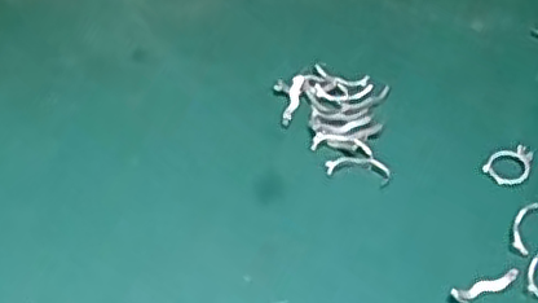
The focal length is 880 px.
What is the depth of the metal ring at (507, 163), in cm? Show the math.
Edge pixels: (482, 165), (532, 165)
Real span ≈ 2.6 cm
Span in pixels = 532 - 482 = 50 px
Distance from the camera = focal length × real span / span in pixels = 880 × 2.6 / 50 = 45.8 cm
